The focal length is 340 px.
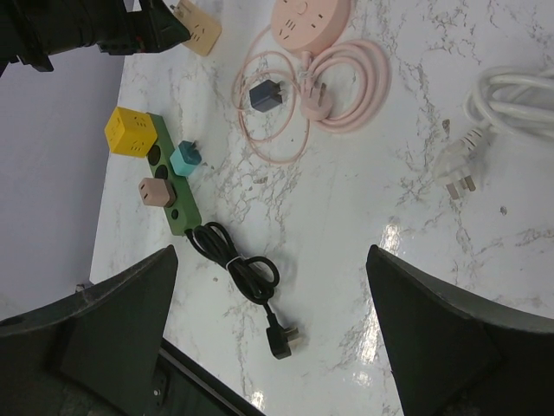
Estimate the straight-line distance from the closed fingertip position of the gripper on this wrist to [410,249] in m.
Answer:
0.235

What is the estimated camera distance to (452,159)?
0.963 ft

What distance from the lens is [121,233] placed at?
70.2cm

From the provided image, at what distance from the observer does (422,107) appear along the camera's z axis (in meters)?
0.342

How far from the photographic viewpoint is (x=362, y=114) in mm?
379

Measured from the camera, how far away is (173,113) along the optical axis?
61.6cm

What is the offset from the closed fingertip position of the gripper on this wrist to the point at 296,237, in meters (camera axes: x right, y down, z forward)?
(0.028, 0.016, 0.278)

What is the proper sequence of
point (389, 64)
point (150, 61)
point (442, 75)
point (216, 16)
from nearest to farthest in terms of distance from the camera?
1. point (442, 75)
2. point (389, 64)
3. point (216, 16)
4. point (150, 61)

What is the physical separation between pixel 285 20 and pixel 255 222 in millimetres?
265

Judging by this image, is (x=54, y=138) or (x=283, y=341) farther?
(x=54, y=138)

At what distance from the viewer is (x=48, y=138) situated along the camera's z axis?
71.8cm

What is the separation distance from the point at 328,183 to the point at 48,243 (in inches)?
26.92

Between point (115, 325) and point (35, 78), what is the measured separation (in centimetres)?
79.3

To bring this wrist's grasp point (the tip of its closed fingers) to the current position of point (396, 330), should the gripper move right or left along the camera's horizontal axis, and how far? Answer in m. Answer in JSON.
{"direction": "right", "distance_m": 0.043}

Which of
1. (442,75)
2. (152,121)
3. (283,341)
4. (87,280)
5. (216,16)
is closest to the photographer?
(442,75)

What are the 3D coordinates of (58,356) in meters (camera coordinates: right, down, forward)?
(-0.044, 0.030, 0.068)

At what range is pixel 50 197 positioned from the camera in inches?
29.22

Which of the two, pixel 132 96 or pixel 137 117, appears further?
pixel 132 96

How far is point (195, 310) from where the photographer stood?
1.771 ft

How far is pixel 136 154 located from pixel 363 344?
47.7 cm

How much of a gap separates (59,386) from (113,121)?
576 mm

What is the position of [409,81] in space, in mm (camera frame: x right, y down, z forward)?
(141, -133, 352)

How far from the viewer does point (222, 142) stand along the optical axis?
0.527 meters

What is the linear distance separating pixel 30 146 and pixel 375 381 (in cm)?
76.8

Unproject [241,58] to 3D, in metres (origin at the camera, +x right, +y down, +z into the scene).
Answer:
(-0.053, -0.229, 0.515)

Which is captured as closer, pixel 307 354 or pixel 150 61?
pixel 307 354

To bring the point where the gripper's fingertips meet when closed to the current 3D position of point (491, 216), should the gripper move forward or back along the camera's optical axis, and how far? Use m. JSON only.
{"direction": "forward", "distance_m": 0.149}
